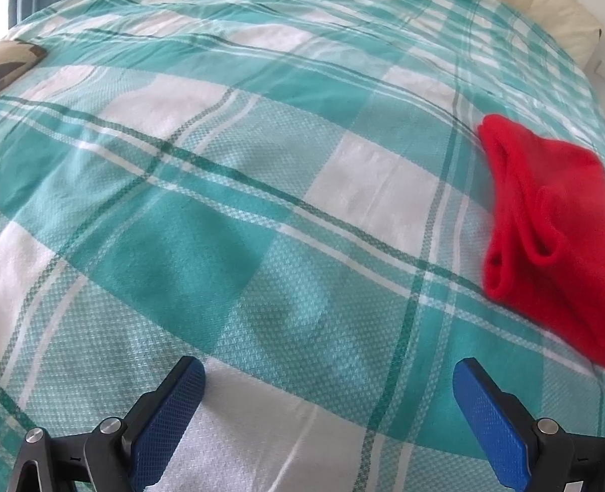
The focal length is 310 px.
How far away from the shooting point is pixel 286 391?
0.369ft

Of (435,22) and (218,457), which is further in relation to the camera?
(435,22)

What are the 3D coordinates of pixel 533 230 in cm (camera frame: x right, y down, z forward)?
(14.9, -1.3, 16.1)

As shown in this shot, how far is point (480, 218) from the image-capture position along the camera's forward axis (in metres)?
0.193

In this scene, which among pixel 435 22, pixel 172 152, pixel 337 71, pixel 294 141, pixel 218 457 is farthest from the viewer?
pixel 435 22

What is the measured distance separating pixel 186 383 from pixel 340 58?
1.011 ft

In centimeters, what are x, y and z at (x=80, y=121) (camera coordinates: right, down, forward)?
(-17.3, -9.9, 18.1)

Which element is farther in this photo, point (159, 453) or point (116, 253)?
point (116, 253)

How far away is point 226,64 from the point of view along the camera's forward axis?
242 millimetres

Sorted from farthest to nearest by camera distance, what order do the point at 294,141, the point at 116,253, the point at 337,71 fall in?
the point at 337,71, the point at 294,141, the point at 116,253

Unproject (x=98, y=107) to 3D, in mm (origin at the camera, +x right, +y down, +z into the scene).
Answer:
(-163, -112, 190)

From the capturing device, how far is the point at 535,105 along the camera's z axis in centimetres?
43.7

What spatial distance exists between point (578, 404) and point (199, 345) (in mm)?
227

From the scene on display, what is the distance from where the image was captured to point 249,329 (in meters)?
0.124

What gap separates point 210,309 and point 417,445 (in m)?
0.109

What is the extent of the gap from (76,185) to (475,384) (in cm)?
22.4

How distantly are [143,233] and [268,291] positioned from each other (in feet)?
0.229

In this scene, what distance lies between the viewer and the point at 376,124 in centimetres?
21.8

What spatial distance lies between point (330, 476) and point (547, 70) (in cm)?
139.4

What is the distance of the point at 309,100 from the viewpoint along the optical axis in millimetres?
221

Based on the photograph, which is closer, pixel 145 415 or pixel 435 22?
pixel 145 415

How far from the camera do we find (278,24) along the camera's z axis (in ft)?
1.035

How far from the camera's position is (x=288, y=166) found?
0.184m
